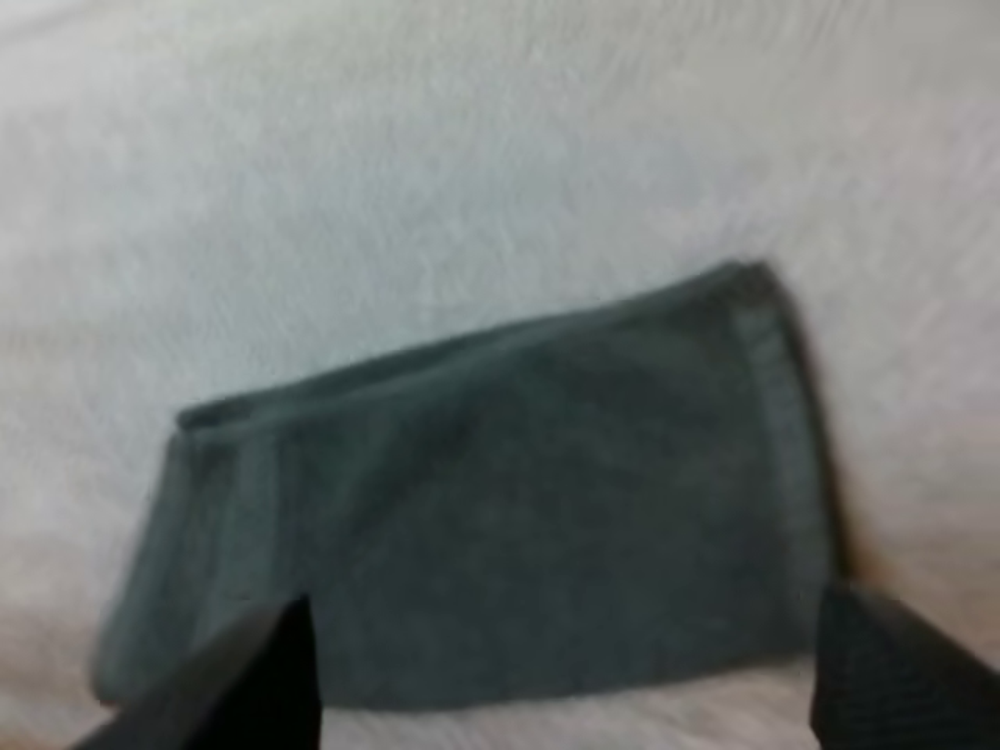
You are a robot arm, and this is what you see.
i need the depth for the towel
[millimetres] About 366 mm.
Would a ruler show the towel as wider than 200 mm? No.
